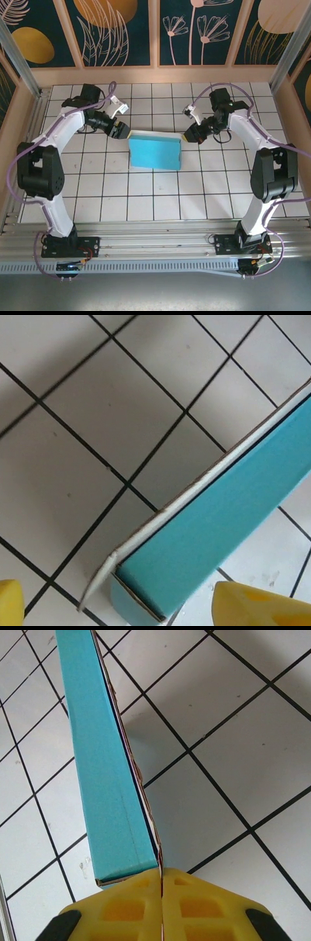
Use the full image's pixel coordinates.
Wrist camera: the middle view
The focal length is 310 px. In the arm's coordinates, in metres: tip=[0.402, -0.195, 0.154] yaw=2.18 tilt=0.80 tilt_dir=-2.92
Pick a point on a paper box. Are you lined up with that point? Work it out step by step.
Paper box: pixel (231, 507)
Spot straight below the gripper: (45, 579)
Error right in the picture ≈ 0.055 m
Error up in the picture ≈ 0.034 m
Picture right, in the arm's axes = (cos(yaw), sin(yaw)) = (cos(2.18), sin(2.18)) = (-0.572, 0.820)
Picture up, in the arm's axes = (-sin(yaw), cos(yaw)) = (-0.820, -0.572)
Move = error right · picture right + error up · picture up = 0.055 · (-0.572, 0.820) + 0.034 · (-0.820, -0.572) = (-0.059, 0.026) m
Goal = tip + move = (0.402, -0.195) + (-0.059, 0.026) = (0.343, -0.169) m
Length of the move = √((-0.059)² + 0.026²) = 0.064 m
Lined up (within 0.02 m)? 0.064 ≥ 0.02, so no
